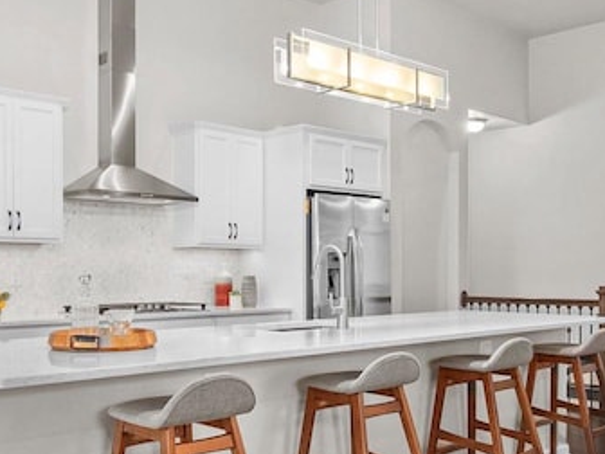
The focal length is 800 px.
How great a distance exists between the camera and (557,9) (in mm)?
7407

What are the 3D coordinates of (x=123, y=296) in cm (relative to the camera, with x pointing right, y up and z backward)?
(-125, -49, -551)

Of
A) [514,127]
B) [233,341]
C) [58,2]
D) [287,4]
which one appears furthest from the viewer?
[514,127]

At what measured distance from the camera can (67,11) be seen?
17.6 ft

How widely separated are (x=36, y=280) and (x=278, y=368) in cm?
244

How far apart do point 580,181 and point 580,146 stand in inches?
13.2

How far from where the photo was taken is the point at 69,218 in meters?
5.25

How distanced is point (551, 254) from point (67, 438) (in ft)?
21.3

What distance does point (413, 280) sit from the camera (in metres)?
6.76

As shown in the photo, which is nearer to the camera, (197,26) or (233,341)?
(233,341)

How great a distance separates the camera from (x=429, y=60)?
22.7 ft

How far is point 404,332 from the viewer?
12.0 ft

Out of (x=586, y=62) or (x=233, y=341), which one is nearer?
(x=233, y=341)

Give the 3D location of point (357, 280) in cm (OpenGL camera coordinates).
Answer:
(41, -40, -588)

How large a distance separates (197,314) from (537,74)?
15.9ft

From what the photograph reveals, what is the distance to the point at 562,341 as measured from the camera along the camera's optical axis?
5.18m

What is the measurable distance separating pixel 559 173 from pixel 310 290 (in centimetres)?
348

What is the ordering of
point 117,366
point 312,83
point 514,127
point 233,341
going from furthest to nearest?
1. point 514,127
2. point 312,83
3. point 233,341
4. point 117,366

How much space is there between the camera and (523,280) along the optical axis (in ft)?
27.5

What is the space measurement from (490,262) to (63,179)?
199 inches

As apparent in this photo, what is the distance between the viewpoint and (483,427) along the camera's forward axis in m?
3.95

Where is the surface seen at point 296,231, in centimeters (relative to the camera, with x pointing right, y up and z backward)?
(-5, -4, -593)

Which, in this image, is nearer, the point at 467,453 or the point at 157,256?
the point at 467,453
